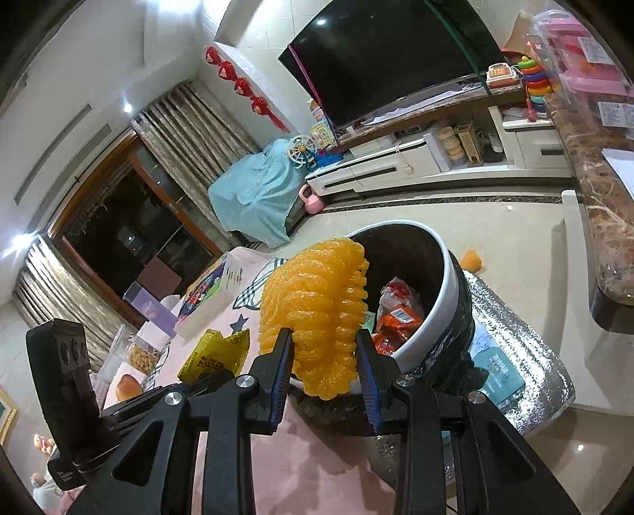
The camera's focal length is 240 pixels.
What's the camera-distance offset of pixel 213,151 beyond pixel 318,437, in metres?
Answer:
approx. 2.19 m
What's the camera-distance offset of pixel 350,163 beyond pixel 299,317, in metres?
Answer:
approx. 1.32 m
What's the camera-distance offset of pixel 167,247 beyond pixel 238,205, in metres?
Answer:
approx. 1.25 m
